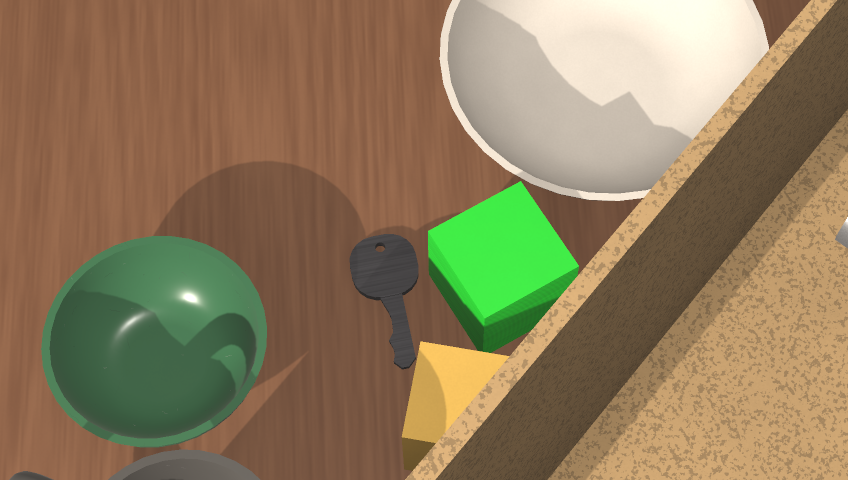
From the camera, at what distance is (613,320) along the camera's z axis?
498mm

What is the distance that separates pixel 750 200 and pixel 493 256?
0.306ft

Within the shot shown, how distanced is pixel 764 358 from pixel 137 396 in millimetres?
232

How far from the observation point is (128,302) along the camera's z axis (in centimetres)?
61.7

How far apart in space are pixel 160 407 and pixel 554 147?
0.183 meters

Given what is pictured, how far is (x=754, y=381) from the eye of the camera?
60.6 centimetres

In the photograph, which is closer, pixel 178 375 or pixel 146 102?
pixel 178 375

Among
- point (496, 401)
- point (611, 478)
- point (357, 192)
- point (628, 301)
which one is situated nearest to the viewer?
point (496, 401)

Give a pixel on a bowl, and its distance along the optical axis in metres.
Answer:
(594, 84), 0.658 metres

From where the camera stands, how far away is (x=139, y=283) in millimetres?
615

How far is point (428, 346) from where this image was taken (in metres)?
0.576

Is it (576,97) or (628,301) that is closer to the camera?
(628,301)

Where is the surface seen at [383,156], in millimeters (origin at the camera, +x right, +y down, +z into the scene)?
(-16, -33, 650)

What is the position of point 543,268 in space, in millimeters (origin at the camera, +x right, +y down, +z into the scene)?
(43, 10, 587)

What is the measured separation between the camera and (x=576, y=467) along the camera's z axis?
1.948 ft

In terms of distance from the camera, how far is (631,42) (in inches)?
26.22

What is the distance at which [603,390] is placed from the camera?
0.571m

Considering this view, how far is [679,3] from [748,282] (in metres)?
0.121
